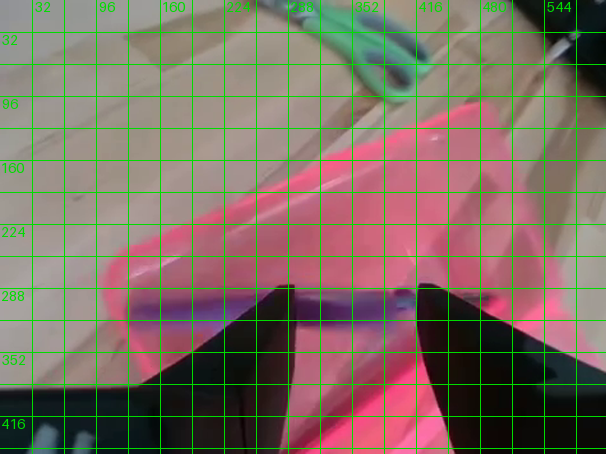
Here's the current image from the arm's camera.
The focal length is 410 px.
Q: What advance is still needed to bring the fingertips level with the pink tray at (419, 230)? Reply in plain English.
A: Projected onto the approach axis, the distance from the fingertips to the pink tray at (419, 230) comes to 0.144 metres.
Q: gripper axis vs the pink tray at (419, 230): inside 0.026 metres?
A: nope
